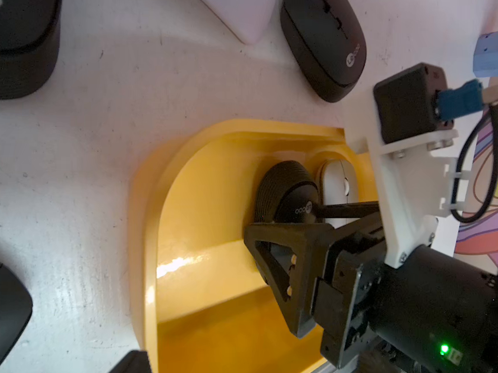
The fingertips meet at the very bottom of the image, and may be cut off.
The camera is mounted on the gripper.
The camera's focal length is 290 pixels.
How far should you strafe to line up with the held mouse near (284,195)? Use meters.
0.026 m right.
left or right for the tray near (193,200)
Left.
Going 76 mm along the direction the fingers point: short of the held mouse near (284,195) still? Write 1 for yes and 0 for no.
1
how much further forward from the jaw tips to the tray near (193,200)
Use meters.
0.114 m.
